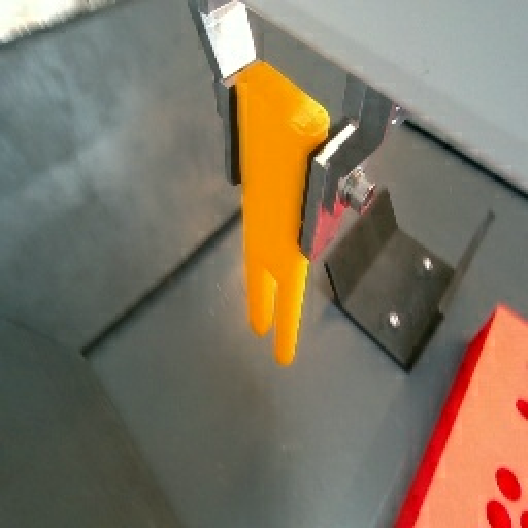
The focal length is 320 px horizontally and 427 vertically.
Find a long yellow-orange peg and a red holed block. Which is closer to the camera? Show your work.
Long yellow-orange peg: at (279, 124), depth: about 11.5 cm
Red holed block: at (473, 471), depth: about 21.3 cm
Depths: 11.5 < 21.3
Closer to the camera: long yellow-orange peg
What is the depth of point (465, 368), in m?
0.28
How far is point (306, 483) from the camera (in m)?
0.25
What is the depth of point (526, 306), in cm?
34.1
